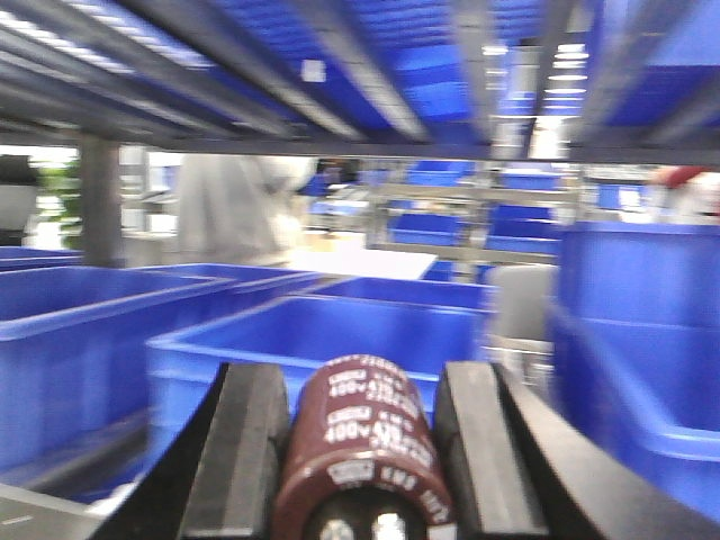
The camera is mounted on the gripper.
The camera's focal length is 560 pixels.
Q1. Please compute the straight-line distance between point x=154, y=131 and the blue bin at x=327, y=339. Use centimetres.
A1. approximately 68.1 cm

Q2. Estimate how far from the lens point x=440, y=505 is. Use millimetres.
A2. approximately 98 mm

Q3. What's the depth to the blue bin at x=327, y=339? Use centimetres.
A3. approximately 87.5 cm

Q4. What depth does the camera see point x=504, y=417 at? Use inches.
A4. approximately 4.2 in

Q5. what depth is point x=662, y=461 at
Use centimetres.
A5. approximately 40.2 cm

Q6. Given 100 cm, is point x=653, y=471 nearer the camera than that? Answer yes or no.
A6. yes

